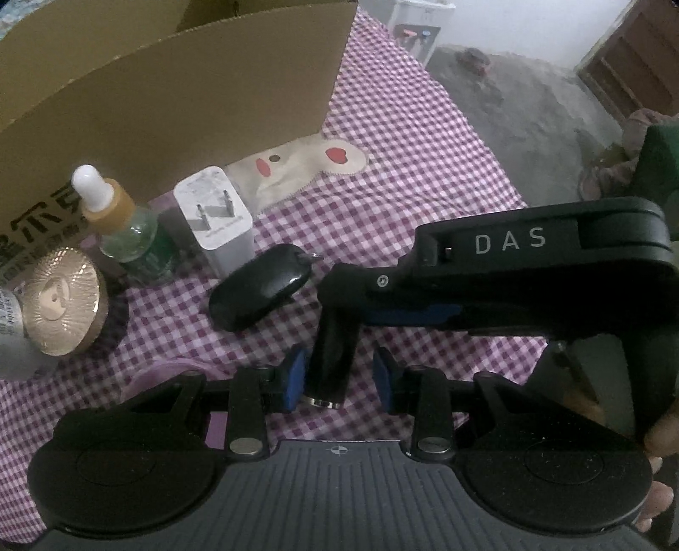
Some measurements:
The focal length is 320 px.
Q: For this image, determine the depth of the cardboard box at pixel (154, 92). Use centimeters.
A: 10.8 centimeters
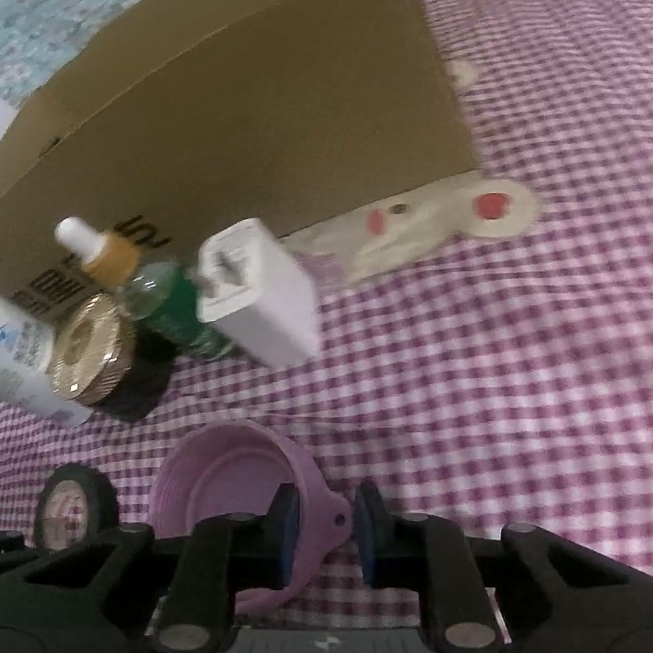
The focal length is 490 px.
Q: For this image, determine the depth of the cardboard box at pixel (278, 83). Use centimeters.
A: 15.8 centimeters
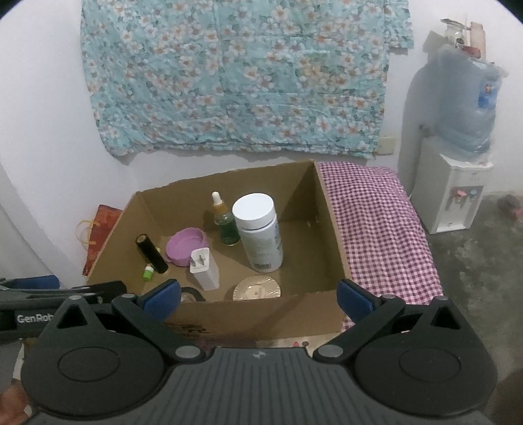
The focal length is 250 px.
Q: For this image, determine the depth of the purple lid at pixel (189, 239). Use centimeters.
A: 40.8 centimeters
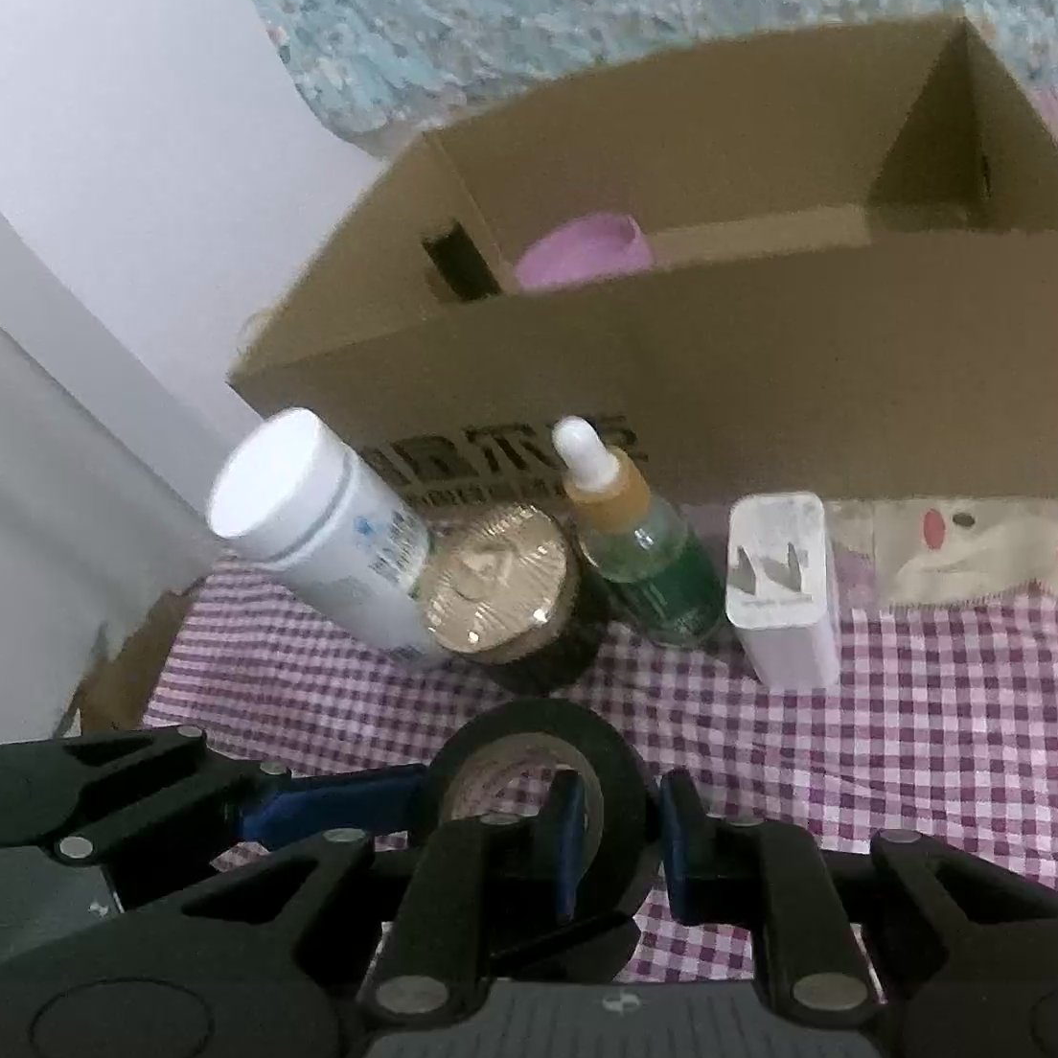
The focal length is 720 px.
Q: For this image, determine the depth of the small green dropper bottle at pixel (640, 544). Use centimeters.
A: 20.7 centimeters
